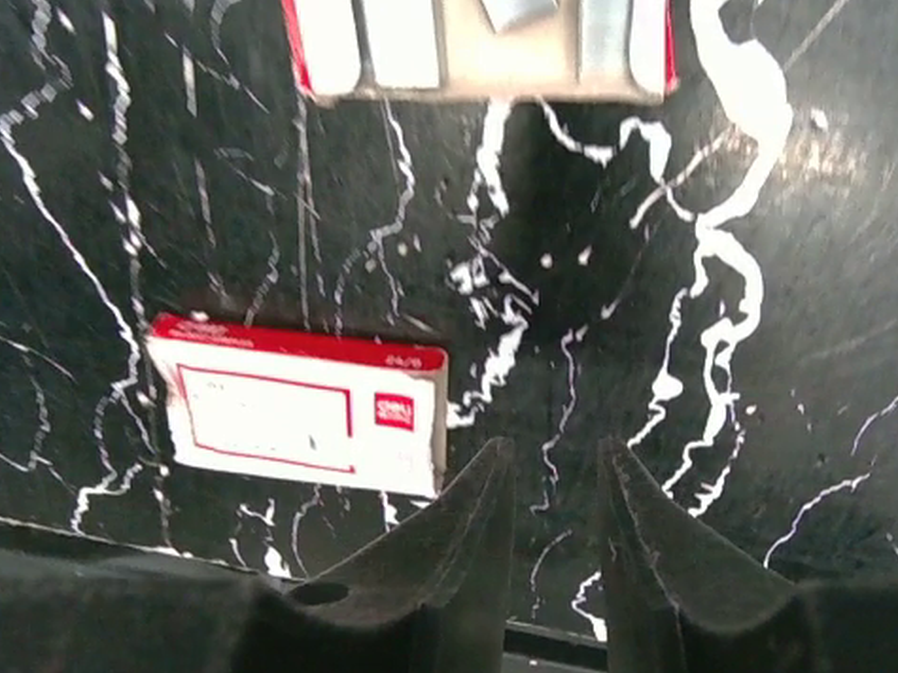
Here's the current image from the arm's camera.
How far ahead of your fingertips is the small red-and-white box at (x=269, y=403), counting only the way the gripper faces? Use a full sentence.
In the pointing direction, the distance still to close between the jaws and the small red-and-white box at (x=269, y=403) is 2.4 centimeters.
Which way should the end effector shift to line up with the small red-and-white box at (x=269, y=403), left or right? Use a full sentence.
With the gripper as reference, the small red-and-white box at (x=269, y=403) sits to the left.
